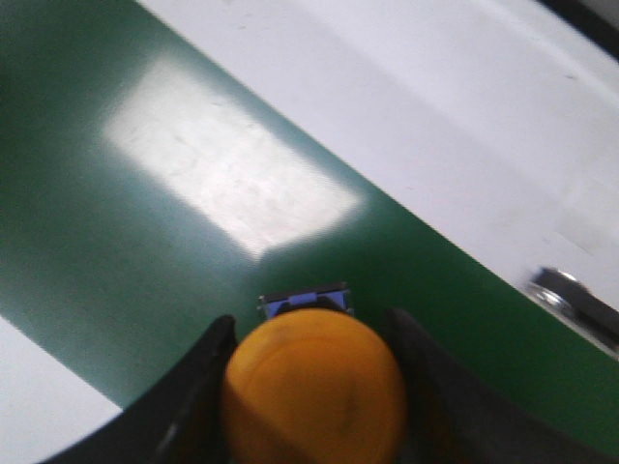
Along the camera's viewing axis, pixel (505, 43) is 30.2 cm out.
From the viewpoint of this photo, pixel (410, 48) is 30.1 cm away.
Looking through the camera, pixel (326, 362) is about 8.9 cm away.
